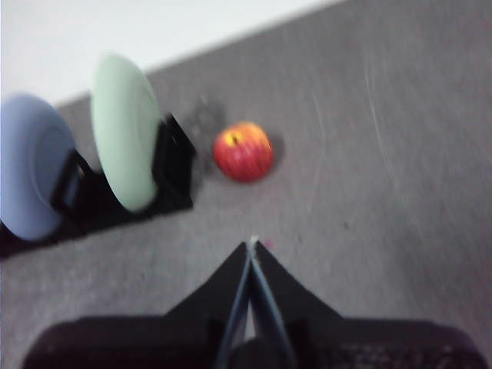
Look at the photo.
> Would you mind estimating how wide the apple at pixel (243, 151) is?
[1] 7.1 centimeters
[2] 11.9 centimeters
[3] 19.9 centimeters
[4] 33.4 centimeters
1
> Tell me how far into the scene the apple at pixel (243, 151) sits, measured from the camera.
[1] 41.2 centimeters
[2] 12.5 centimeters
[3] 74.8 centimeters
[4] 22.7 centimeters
1
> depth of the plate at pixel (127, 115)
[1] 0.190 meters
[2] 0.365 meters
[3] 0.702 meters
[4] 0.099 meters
2
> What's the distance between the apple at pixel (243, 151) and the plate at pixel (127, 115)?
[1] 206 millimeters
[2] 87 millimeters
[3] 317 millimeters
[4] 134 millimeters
4
